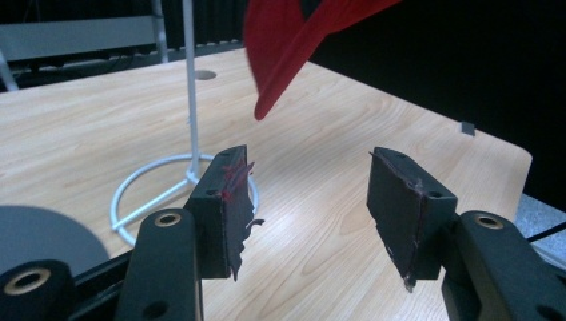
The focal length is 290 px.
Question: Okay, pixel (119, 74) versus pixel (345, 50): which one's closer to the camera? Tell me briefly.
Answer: Should be pixel (119, 74).

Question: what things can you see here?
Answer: a wooden table, a white wire stand with a round base, something red hanging down, a dark grey round thing and the black gripper jaws.

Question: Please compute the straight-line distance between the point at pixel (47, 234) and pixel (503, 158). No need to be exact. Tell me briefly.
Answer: Close to 0.55 meters.

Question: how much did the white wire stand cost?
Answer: can't tell from the photo

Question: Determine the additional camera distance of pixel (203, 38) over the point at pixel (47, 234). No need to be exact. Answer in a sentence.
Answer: That's about 2.23 meters.

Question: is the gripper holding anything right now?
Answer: no, nothing

